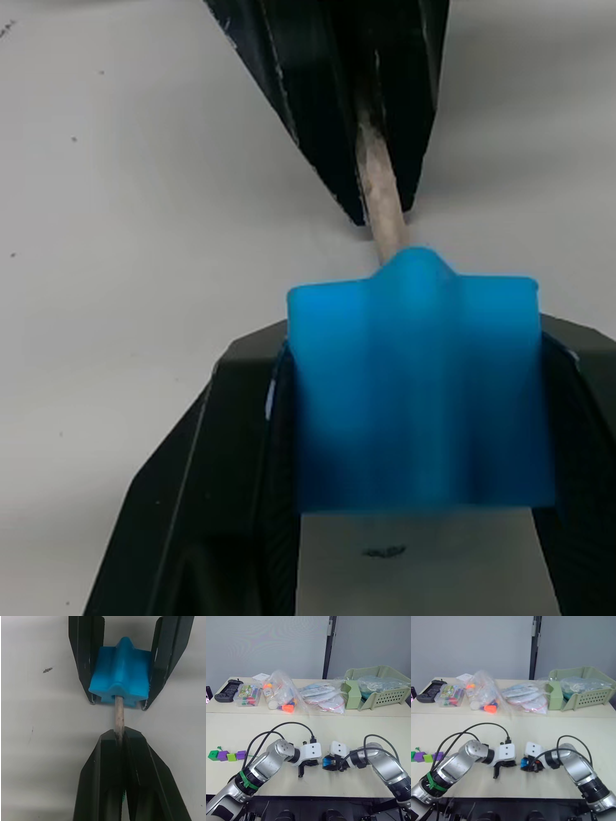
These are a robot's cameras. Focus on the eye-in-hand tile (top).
[request] I'd like to know the width of the blue block near (418, 394). (Unit: centimetres) Number only.
[reply] 2.9
